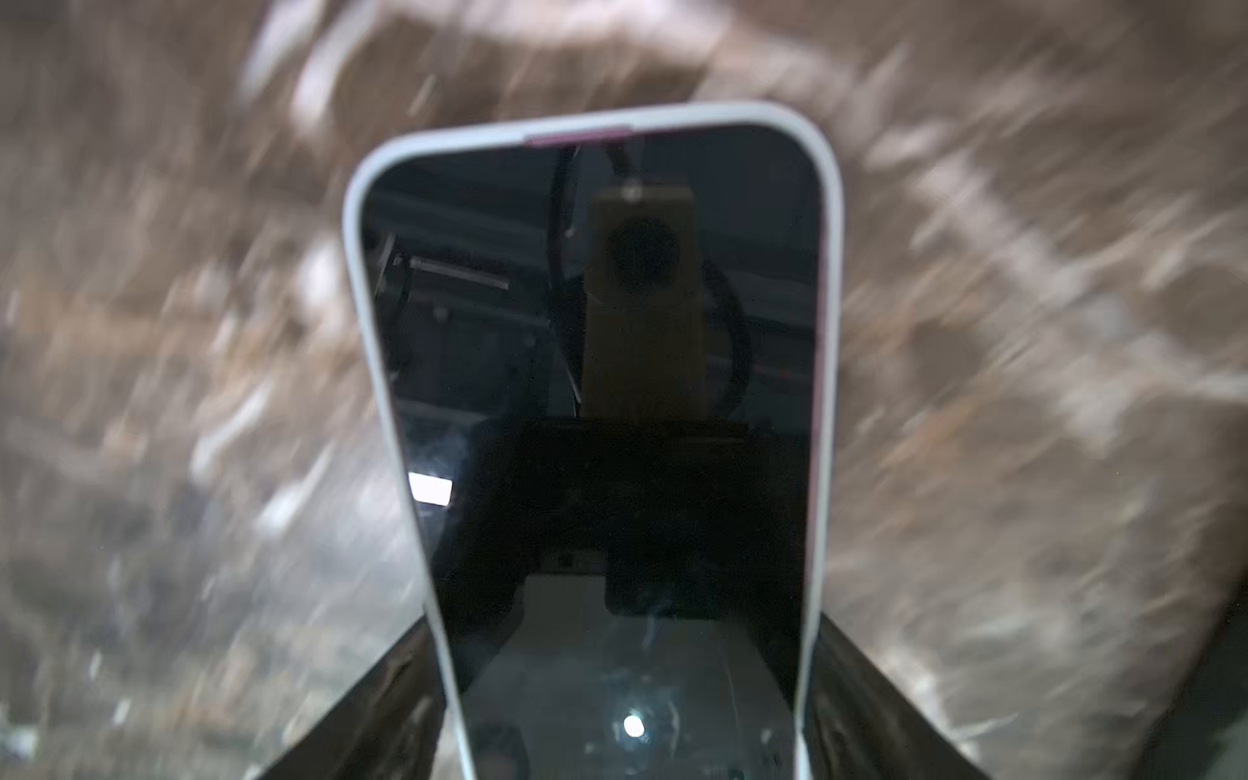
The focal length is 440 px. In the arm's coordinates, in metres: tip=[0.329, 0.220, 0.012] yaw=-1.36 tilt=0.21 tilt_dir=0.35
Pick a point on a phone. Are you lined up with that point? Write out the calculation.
Phone: at (595, 266)
Spot straight below the gripper: (619, 625)
Offset right in the picture ≈ -0.004 m
Offset up in the picture ≈ 0.072 m
Picture right, in the arm's axes = (cos(yaw), sin(yaw)) = (cos(-1.36), sin(-1.36)) = (0.209, -0.978)
Picture up, in the arm's axes = (-sin(yaw), cos(yaw)) = (0.978, 0.209)
Move = offset right × picture right + offset up × picture up = -0.004 × (0.209, -0.978) + 0.072 × (0.978, 0.209) = (0.070, 0.019) m
Target = tip + move = (0.329, 0.220) + (0.070, 0.019) = (0.399, 0.239) m
Length of the move = √(0.070² + 0.019²) = 0.073 m
Lined up (within 0.02 m)? 0.073 ≥ 0.02, so no
